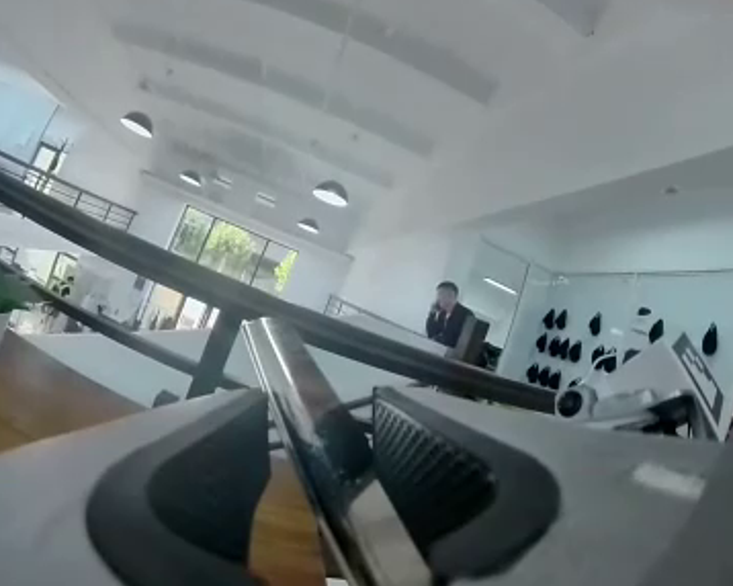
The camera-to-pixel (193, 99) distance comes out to 12.4 feet.
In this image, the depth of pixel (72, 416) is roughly 1.2 feet.
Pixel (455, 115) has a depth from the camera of 10.6 feet.
